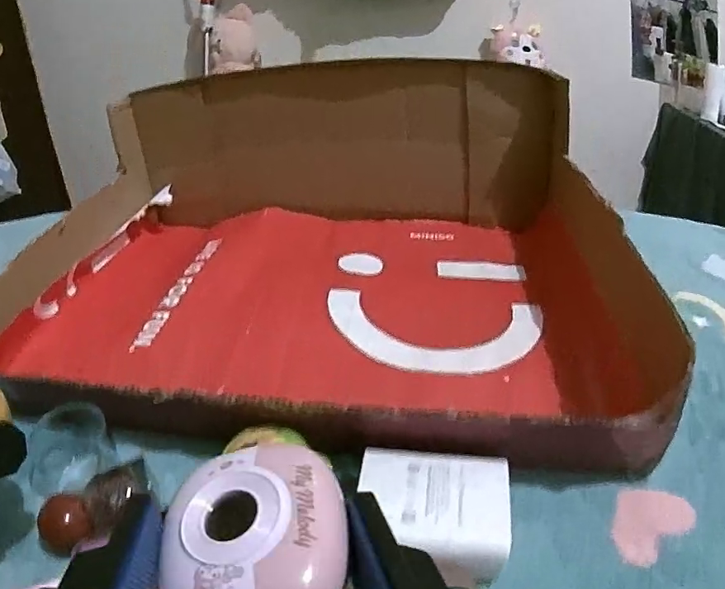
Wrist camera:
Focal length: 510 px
Q: Work out how far pixel (x=546, y=586) is from the camera's viewpoint.
[A] 159 millimetres [B] 42 millimetres [C] 21 millimetres [D] 81 millimetres
A: A
Q: Could you estimate how far pixel (x=107, y=351) is from the camera?
[A] 60 millimetres [B] 598 millimetres [C] 130 millimetres [D] 278 millimetres
A: D
Q: Need to know if pixel (x=123, y=121) is further from the camera than pixel (x=642, y=217).
[A] No [B] Yes
A: A
Q: Check whether the distance from the camera to pixel (x=461, y=330) exceeds 700 millimetres.
[A] No [B] Yes
A: A
Q: Measure the straight-line distance from pixel (x=341, y=398) to pixel (x=546, y=586).
[A] 132 millimetres [B] 199 millimetres
A: A
Q: What's the z-distance of pixel (x=518, y=263) from the camera?
[A] 370 millimetres [B] 174 millimetres [C] 1666 millimetres [D] 785 millimetres
A: A
Q: Estimate depth: pixel (x=341, y=398).
[A] 245 millimetres [B] 132 millimetres
A: A
